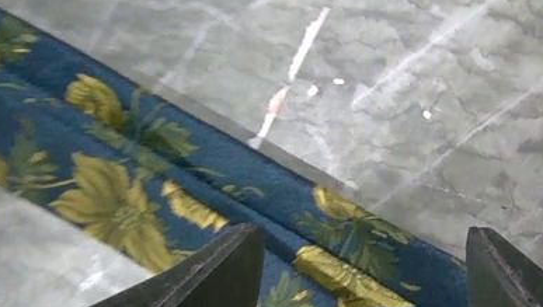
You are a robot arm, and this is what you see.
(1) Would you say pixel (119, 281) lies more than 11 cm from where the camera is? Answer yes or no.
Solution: yes
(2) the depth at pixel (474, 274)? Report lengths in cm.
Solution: 12.4 cm
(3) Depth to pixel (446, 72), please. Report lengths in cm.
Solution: 17.4 cm
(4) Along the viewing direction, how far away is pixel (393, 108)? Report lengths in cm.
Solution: 18.1 cm
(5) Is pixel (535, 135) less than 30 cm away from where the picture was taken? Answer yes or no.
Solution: yes
